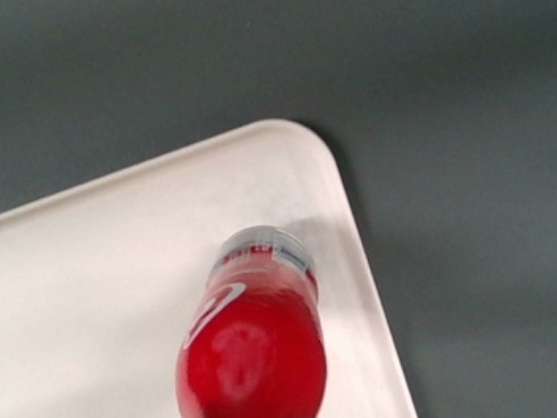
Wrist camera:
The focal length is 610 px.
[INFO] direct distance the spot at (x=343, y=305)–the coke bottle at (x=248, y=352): 0.161 metres.
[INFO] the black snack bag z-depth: Can't see any black snack bag.
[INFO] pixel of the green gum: Not in view.
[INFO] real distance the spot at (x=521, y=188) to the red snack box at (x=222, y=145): Not found.
